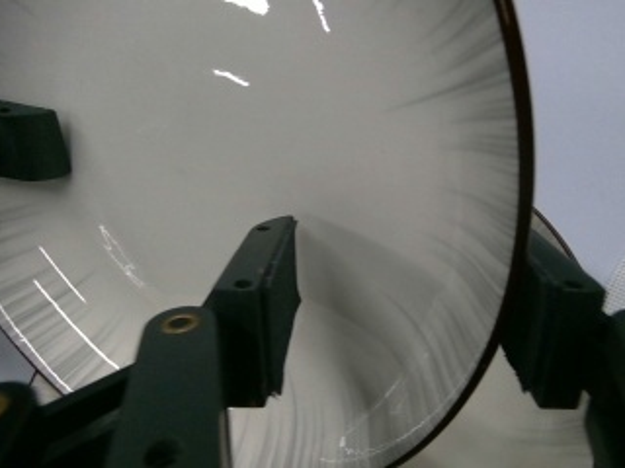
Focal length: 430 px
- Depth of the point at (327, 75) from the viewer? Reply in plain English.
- The camera is 103 millimetres from the point at (327, 75).
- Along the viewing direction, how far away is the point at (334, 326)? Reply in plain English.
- 123 millimetres from the camera.
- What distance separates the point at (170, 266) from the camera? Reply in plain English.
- Looks like 150 millimetres.
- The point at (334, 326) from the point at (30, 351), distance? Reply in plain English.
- Somewhere around 110 millimetres.
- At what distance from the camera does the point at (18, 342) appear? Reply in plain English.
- Close to 156 millimetres.
